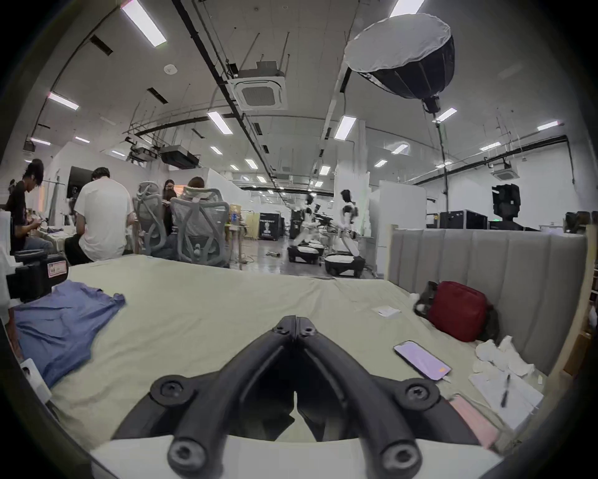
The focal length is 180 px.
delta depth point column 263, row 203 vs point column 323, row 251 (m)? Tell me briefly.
It's 3.07 meters deeper.
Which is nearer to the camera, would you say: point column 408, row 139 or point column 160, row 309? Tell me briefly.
Point column 160, row 309 is in front.
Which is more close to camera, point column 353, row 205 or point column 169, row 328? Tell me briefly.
Point column 169, row 328.
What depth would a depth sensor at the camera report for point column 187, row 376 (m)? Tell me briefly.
0.23 meters or so.
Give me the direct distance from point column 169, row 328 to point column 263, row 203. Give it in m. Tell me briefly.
Best guess: 7.38 meters.
